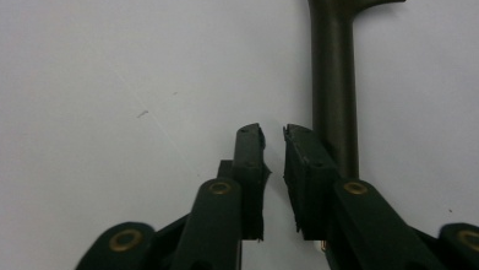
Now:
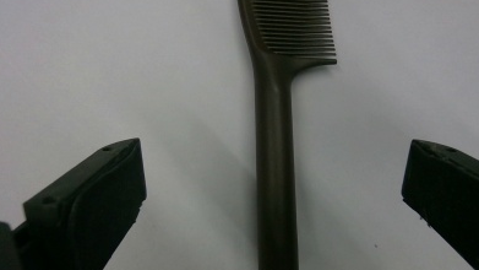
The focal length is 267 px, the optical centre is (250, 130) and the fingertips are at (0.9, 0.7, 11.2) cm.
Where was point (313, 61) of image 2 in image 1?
out of view
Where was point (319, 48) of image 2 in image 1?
out of view
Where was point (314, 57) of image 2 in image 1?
out of view
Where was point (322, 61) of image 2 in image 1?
out of view
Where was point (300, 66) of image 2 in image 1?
[364, 4]
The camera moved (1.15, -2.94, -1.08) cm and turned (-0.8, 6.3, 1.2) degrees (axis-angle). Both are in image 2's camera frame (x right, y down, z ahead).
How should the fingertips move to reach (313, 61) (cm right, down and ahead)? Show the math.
Same point in image 1: out of view, so can't triangulate
Depth by eye ≈ 14.0 cm
Right of the camera = (x - centre x) · depth / focal length = (313 - 250) · 14.0 / 267 = 3.3 cm
Down from the camera = (y - centre y) · depth / focal length = (61 - 130) · 14.0 / 267 = -3.6 cm
Offset = (right, down, depth) - fingertips = (3.3, -3.6, 14.0) - (0.9, 0.7, 11.2) = (2.4, -4.3, 2.8) cm
Between the fingers? no
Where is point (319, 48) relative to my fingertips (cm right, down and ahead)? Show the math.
Same point in image 1: out of view, so can't triangulate
Depth by eye ≈ 14.3 cm
Right of the camera = (x - centre x) · depth / focal length = (319 - 250) · 14.3 / 267 = 3.7 cm
Down from the camera = (y - centre y) · depth / focal length = (48 - 130) · 14.3 / 267 = -4.4 cm
Offset = (right, down, depth) - fingertips = (3.7, -4.4, 14.3) - (0.9, 0.7, 11.2) = (2.8, -5.1, 3.1) cm
Between the fingers? no
